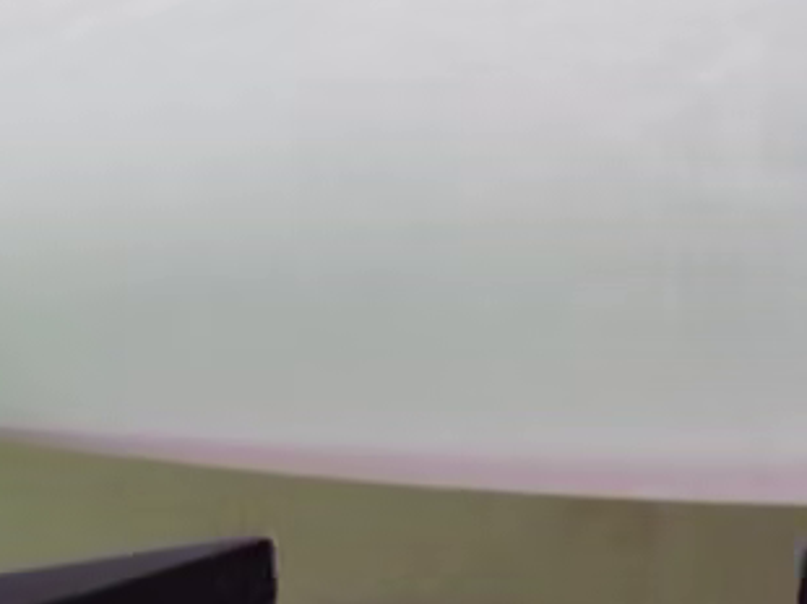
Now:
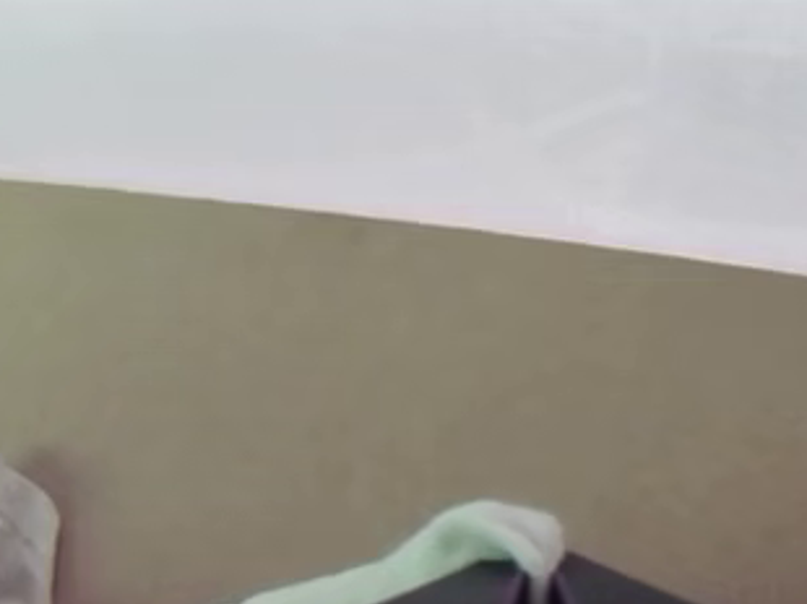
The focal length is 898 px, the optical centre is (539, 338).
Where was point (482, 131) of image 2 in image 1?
[801, 380]
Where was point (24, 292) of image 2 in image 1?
out of view
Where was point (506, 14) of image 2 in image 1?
out of view
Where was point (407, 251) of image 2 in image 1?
[720, 557]
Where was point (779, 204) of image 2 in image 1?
out of view
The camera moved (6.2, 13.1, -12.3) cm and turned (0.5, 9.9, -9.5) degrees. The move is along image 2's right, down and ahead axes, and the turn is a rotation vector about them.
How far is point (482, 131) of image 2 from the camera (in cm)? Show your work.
In image 1: (801, 380)
Lens distortion: small
Without the rotation = (801, 380) rotated by (-0.5, -9.9, 9.5) degrees = (629, 415)
Disparity in y = 415 - 131 = 284 px
Pixels from centre = 415 - 338 = 77 px
Depth = (focal length · move down - pixels from centre · move ahead) / disparity = (898 · 13.1 - 77 · (-12.3)) / 284 = (11763.8 - (-947.1)) / 284 = 12710.9 / 284 = 44.8 cm
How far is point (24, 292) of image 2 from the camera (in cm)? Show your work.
In image 1: out of view, so can't triangulate
Estimated depth ≈ 43.7 cm
